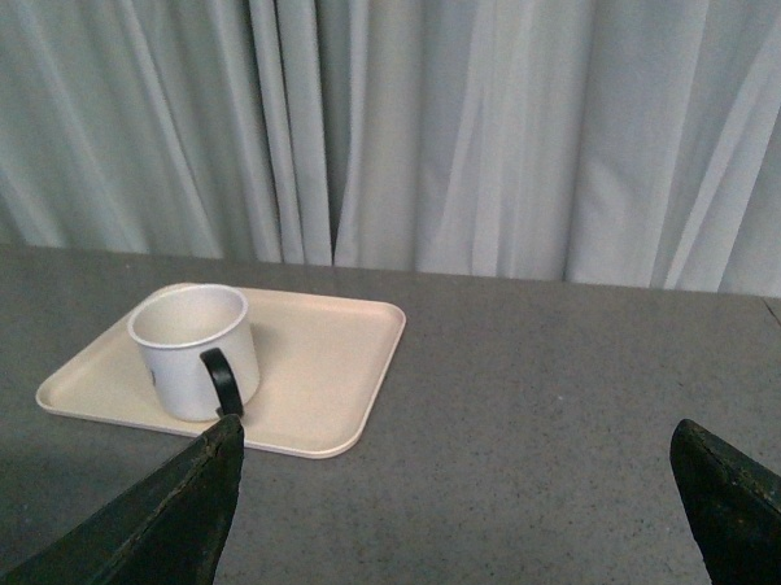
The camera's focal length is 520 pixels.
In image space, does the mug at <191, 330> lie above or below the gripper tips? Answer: above
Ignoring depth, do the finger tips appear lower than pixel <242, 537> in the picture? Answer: no
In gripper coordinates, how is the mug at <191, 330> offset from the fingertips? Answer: 212 mm to the left, 173 mm down, 320 mm forward
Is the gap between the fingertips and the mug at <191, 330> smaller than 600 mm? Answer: yes
